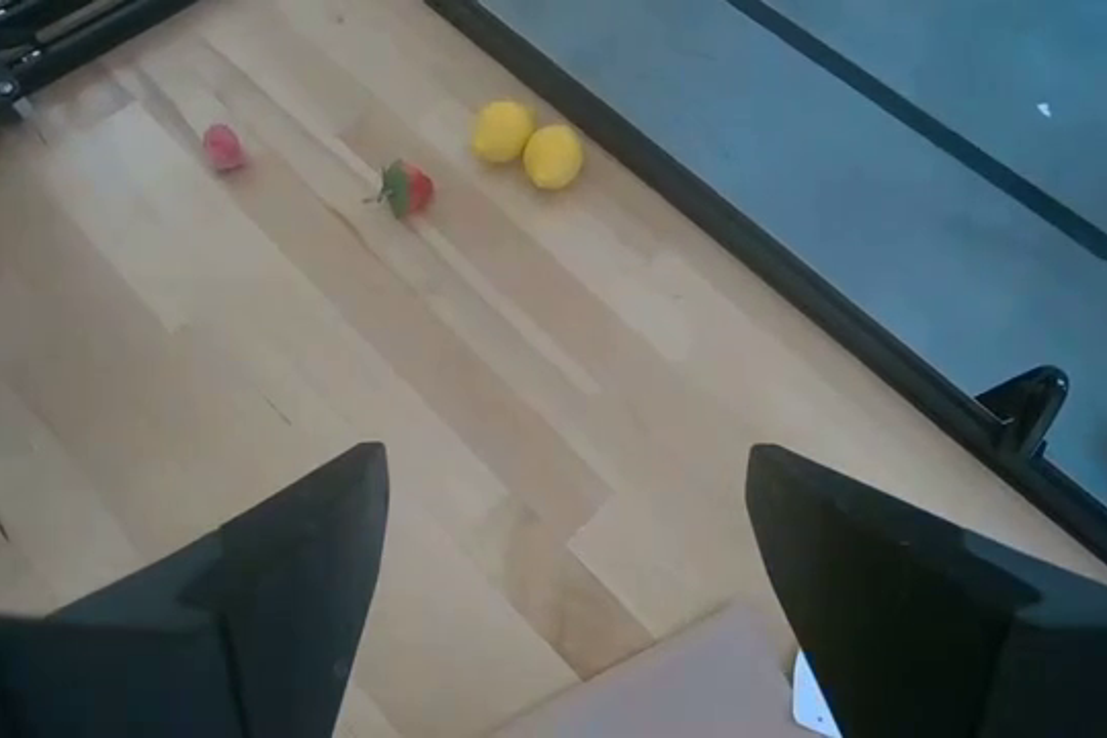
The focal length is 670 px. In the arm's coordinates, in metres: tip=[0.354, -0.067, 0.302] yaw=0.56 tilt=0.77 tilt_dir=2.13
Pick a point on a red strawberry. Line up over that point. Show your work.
Red strawberry: at (408, 185)
Where the gripper would land: (539, 608)
Error right in the picture ≈ -0.092 m
Error up in the picture ≈ 0.287 m
Picture right, in the arm's axes = (cos(yaw), sin(yaw)) = (cos(0.56), sin(0.56)) = (0.847, 0.531)
Picture up, in the arm's axes = (-sin(yaw), cos(yaw)) = (-0.531, 0.847)
Move = error right · picture right + error up · picture up = -0.092 · (0.847, 0.531) + 0.287 · (-0.531, 0.847) = (-0.230, 0.194) m
New position = tip + move = (0.354, -0.067) + (-0.230, 0.194) = (0.124, 0.127) m
Length of the move = √((-0.230)² + 0.194²) = 0.301 m
Lined up already (within 0.02 m)? 0.301 ≥ 0.02, so no
